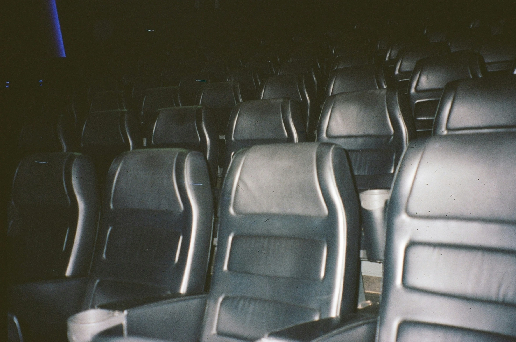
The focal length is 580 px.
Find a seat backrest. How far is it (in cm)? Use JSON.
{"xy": [155, 222], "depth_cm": 234.8}
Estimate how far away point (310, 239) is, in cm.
200.1
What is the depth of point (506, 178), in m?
1.728
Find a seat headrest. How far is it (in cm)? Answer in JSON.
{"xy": [274, 187], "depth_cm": 210.2}
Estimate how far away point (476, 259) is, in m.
1.752
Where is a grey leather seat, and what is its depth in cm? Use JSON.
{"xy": [52, 217], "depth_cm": 272.5}
